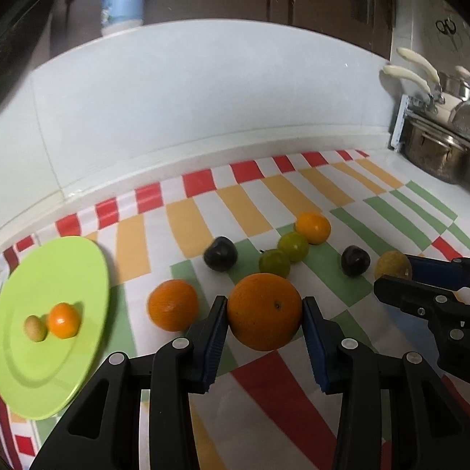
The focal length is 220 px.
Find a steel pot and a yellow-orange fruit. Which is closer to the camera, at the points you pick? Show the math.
Steel pot: at (435, 156), depth ≈ 37.5 cm
Yellow-orange fruit: at (313, 228), depth ≈ 21.3 cm
Comparison: 21.3 < 37.5
Closer to the camera: yellow-orange fruit
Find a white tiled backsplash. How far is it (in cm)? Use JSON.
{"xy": [213, 101], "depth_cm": 25.9}
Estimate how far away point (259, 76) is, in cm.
26.0
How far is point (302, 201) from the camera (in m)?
0.283
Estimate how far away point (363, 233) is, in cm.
24.4
